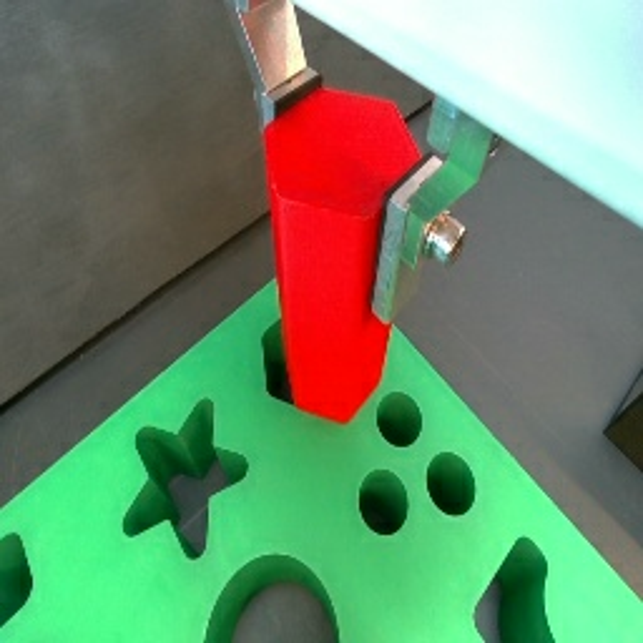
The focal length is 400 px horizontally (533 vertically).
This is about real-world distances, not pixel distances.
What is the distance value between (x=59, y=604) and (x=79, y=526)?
0.074ft

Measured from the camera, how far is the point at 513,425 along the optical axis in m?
0.24

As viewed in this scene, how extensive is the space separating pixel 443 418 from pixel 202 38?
251 mm

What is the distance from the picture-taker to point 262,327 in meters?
0.21

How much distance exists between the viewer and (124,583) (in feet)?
0.52

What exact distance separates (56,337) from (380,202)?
0.781 ft

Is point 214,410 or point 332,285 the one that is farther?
point 214,410

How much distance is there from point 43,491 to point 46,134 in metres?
0.17

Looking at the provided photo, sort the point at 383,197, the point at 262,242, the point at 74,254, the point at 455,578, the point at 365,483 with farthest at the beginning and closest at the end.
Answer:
1. the point at 262,242
2. the point at 74,254
3. the point at 365,483
4. the point at 455,578
5. the point at 383,197

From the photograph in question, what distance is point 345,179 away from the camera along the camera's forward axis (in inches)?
4.57

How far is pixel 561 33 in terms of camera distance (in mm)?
65

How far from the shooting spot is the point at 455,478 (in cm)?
18.9

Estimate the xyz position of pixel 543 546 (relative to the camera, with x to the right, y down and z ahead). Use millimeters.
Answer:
(96, 70, 163)

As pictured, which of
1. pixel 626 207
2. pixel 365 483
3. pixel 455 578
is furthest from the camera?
pixel 365 483

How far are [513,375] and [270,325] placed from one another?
0.16m

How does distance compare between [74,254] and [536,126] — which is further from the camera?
[74,254]

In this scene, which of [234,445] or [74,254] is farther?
[74,254]

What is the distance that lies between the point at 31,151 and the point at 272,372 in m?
0.18

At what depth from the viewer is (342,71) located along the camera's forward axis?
35.1 centimetres

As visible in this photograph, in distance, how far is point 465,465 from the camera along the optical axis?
180 millimetres

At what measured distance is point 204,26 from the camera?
278 mm

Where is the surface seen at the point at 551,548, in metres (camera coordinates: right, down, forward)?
(0.099, 0.070, 0.162)

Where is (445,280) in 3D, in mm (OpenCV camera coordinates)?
(98, -25, 291)
